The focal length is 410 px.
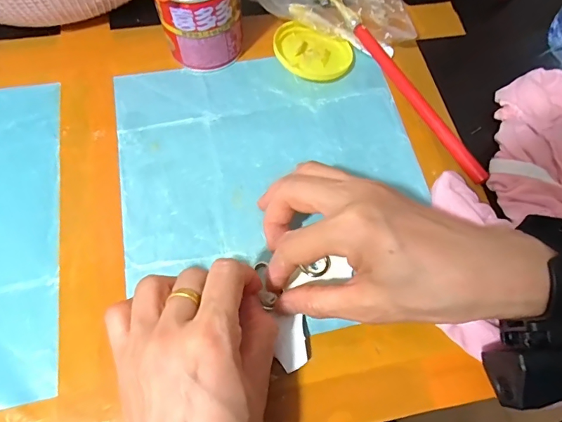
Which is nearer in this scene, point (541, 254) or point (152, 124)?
point (541, 254)

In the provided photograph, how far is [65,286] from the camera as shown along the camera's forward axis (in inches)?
10.63

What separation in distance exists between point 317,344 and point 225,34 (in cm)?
24.1

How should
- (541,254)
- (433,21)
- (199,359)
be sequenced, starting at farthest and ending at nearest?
(433,21) > (541,254) > (199,359)

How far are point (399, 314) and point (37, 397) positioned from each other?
214mm

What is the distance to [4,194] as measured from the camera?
11.62 inches

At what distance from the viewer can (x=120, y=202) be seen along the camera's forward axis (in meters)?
0.299

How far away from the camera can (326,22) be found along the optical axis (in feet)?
1.186

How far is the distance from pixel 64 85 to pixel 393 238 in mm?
294

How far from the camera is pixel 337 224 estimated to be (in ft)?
0.693

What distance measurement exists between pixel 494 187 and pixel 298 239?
6.64 inches

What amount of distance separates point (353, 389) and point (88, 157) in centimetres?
24.7

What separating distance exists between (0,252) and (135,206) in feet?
0.300

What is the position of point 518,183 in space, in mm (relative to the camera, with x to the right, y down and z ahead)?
(165, -19, 288)

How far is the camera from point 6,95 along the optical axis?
33.7 cm

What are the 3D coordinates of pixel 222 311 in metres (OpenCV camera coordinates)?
(-0.028, 0.048, 0.198)

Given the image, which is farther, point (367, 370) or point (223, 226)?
point (223, 226)

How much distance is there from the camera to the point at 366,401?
247 millimetres

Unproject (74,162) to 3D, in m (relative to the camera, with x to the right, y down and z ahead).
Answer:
(-0.155, -0.037, 0.310)

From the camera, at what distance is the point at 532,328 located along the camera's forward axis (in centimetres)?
22.7

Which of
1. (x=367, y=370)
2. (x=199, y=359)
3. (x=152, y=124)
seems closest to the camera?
(x=199, y=359)

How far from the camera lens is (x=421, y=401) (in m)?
0.247

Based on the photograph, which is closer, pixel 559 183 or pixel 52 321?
pixel 52 321
